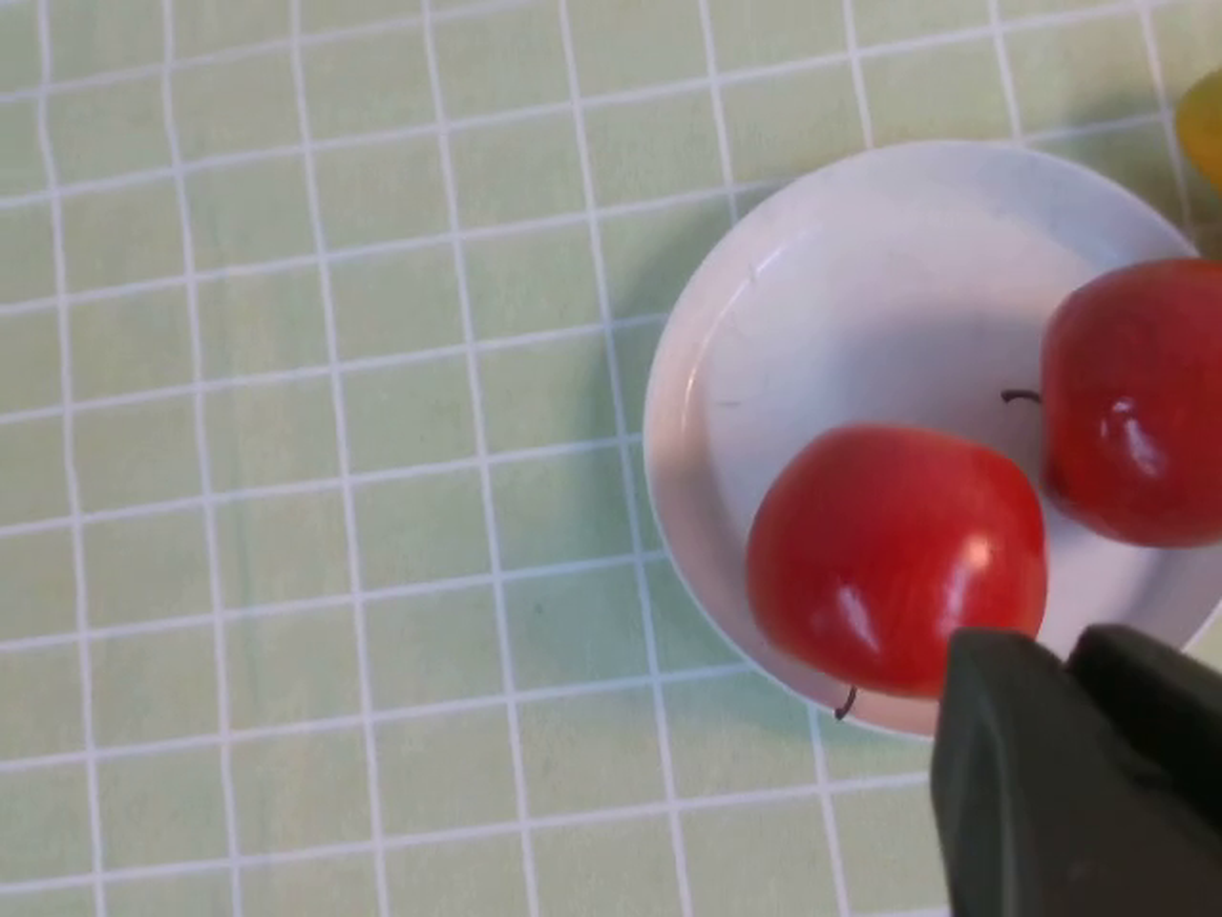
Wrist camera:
Edge to edge, the red apple at column 898, row 535 spans 78 millimeters.
